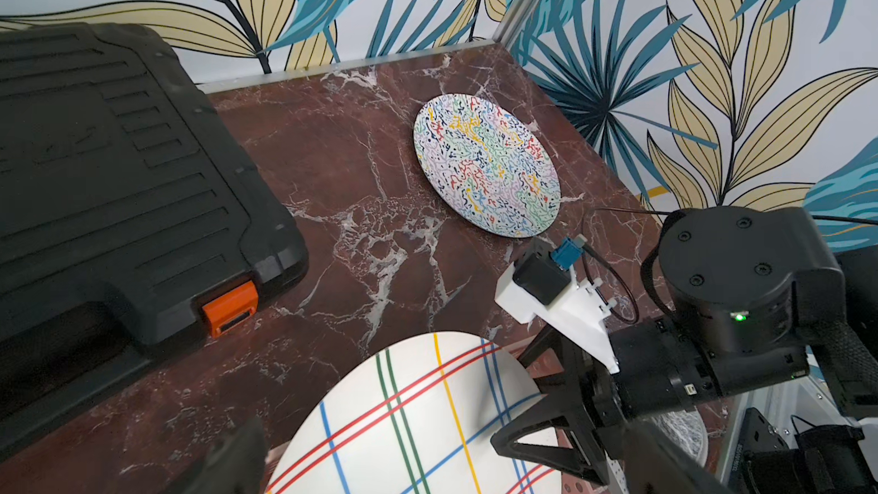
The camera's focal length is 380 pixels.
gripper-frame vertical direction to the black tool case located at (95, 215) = down
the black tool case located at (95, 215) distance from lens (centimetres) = 25.5
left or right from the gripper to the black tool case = left
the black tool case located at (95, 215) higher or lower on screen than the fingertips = higher
